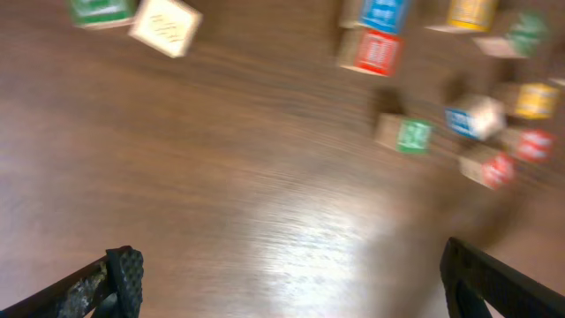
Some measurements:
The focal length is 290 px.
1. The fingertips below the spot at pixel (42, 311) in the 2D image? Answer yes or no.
No.
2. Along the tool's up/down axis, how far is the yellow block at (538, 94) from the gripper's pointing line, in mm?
Around 5 millimetres up, I think.
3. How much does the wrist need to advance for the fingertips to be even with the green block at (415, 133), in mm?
It's 176 millimetres.
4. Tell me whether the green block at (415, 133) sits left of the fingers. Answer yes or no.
no
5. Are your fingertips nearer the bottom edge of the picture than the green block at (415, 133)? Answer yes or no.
Yes.
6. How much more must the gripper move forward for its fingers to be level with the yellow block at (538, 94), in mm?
Roughly 218 millimetres.
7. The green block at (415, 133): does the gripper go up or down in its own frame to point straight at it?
Go down.
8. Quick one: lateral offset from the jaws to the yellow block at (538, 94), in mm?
Should be 260 millimetres right.
